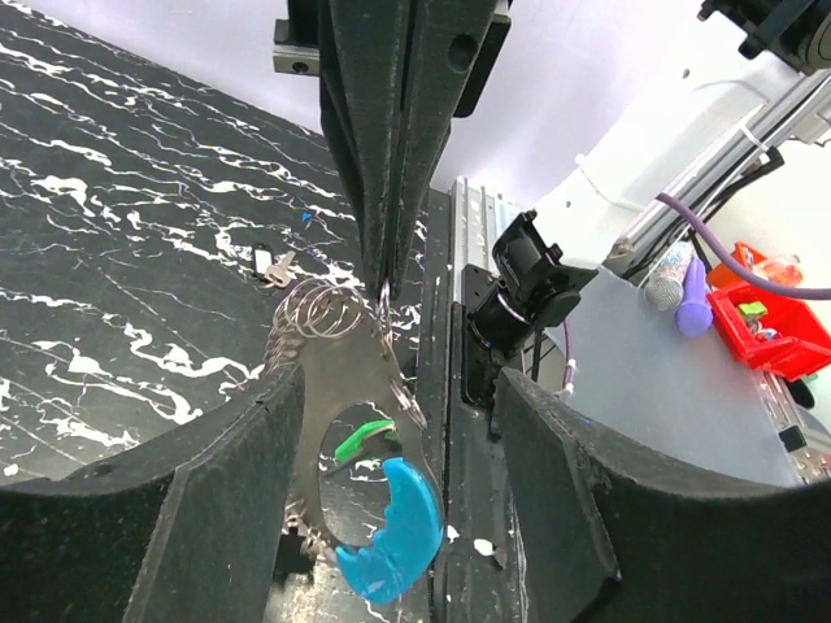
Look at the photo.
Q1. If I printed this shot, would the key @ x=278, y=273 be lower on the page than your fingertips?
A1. no

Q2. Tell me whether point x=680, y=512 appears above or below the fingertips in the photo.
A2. below

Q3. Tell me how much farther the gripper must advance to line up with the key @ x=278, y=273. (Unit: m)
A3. 0.259

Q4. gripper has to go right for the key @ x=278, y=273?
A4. no

